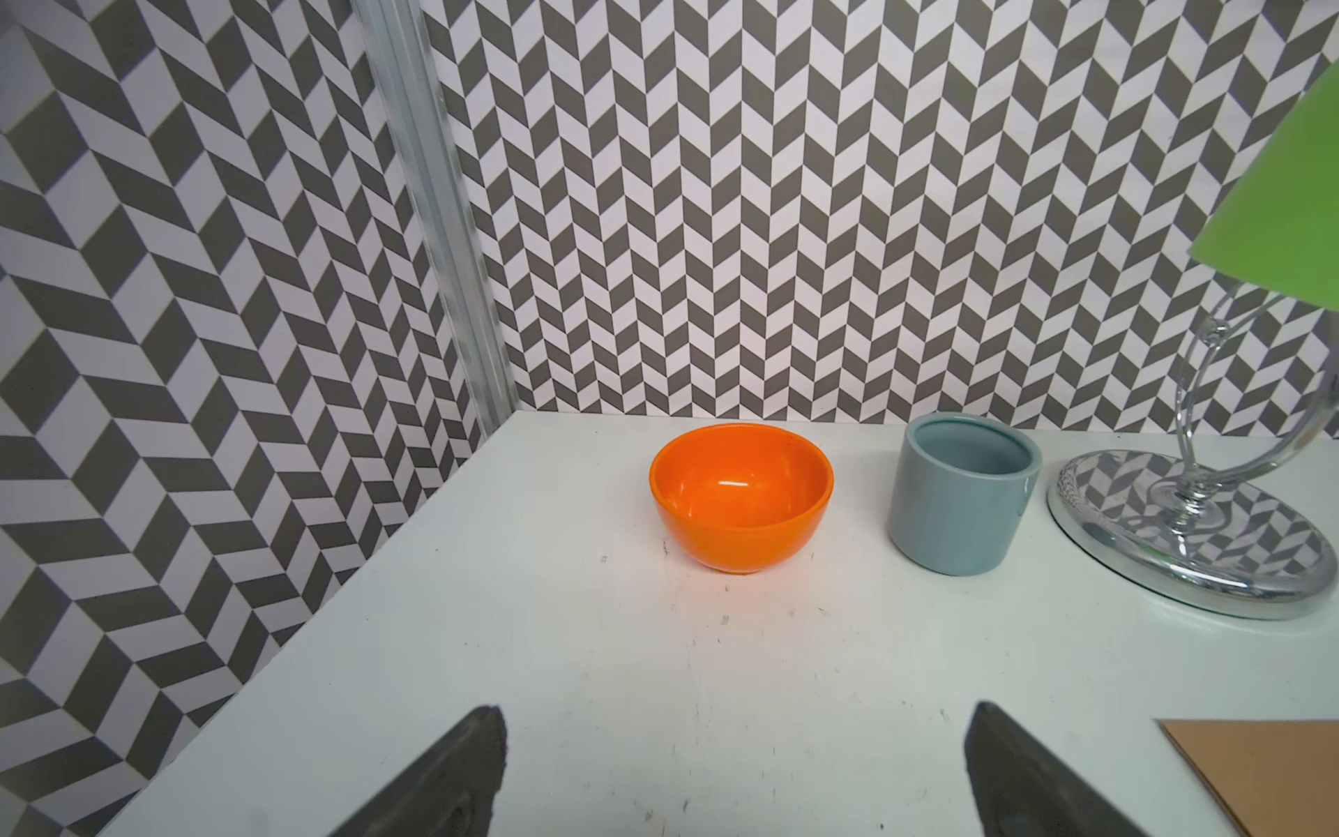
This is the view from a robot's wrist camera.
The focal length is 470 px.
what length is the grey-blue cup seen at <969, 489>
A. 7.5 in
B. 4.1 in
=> B
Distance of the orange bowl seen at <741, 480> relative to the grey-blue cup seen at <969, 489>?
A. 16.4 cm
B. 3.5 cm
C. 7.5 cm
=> A
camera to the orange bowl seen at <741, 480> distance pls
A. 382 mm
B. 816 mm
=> A
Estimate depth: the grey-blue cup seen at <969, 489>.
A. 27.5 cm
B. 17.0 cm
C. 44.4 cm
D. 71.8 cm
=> A
